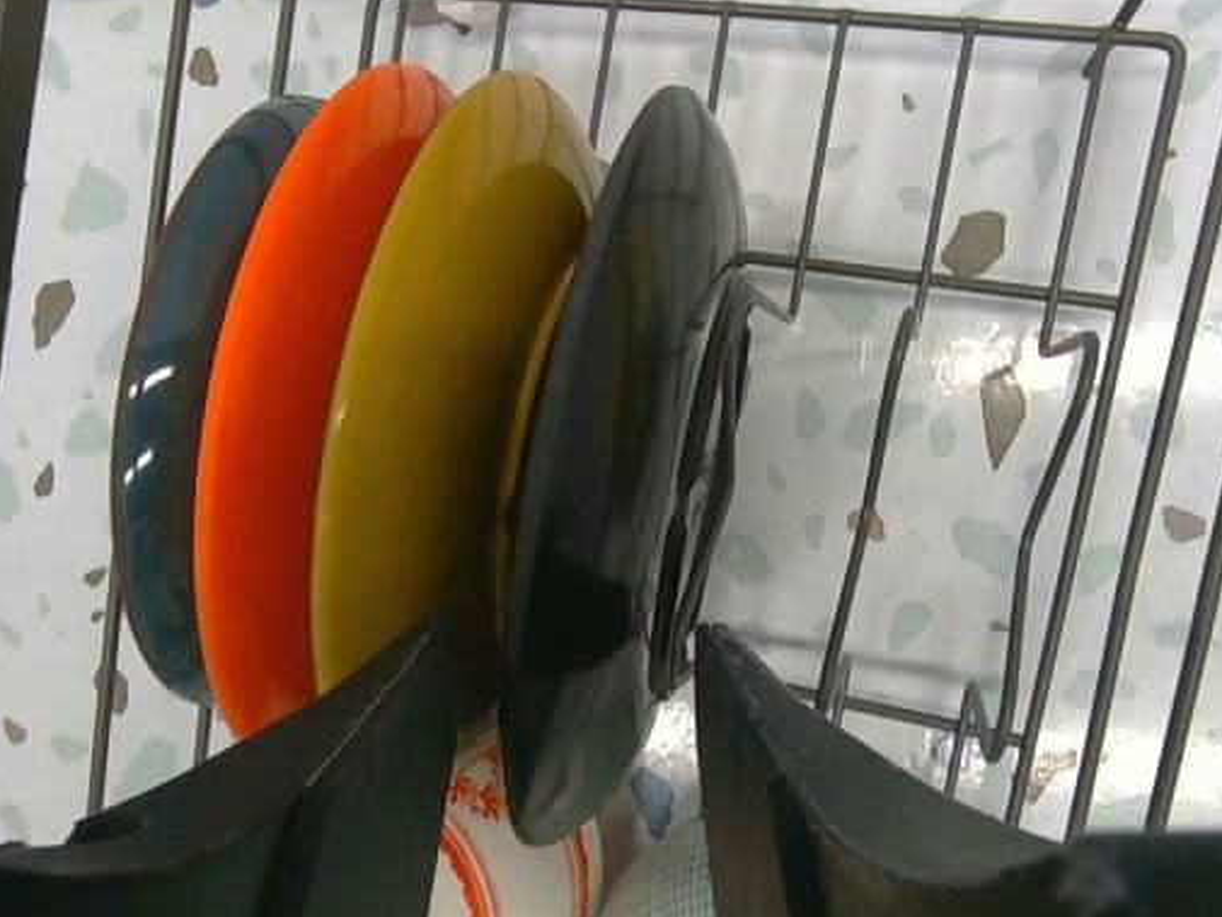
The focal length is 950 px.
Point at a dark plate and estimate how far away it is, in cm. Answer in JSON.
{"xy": [669, 223], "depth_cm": 14.6}
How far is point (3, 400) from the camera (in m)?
0.335
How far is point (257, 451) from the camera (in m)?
0.140
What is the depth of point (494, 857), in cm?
22.9
